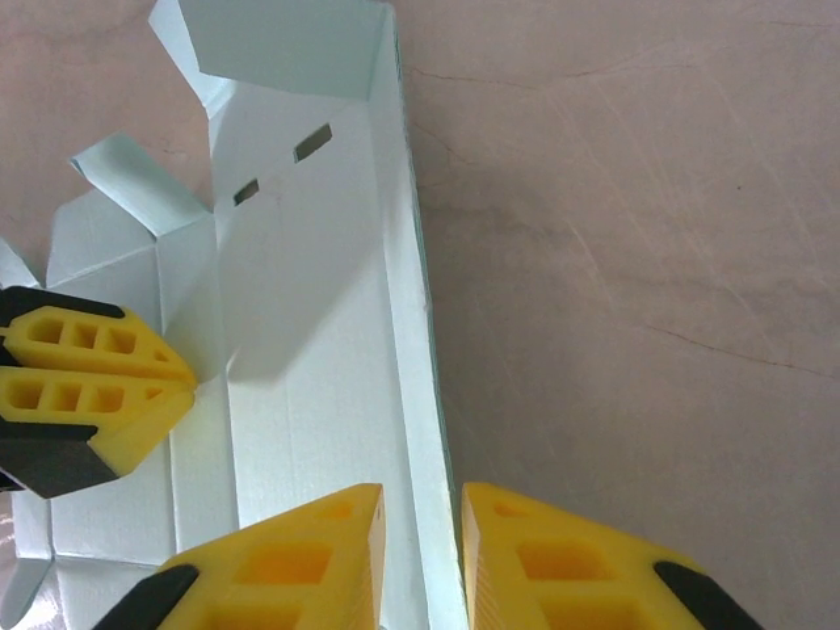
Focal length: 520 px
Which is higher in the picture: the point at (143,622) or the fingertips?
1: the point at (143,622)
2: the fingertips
2
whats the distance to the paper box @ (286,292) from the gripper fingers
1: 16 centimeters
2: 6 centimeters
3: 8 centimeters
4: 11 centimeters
4
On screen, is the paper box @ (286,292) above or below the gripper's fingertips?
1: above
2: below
1
